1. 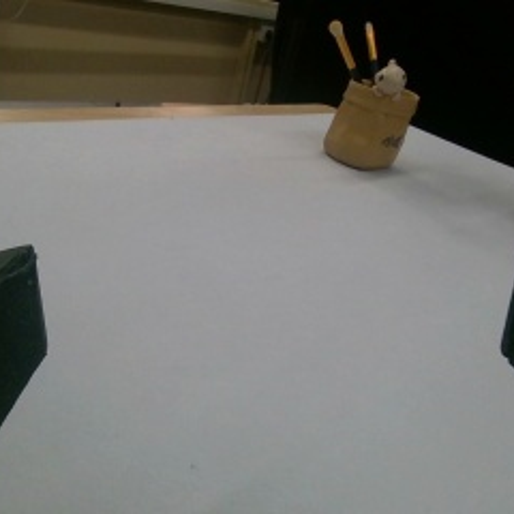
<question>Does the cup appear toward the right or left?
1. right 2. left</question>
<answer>1</answer>
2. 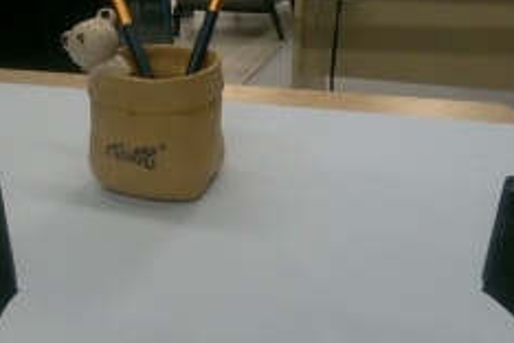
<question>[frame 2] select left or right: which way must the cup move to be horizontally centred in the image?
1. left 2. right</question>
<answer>2</answer>
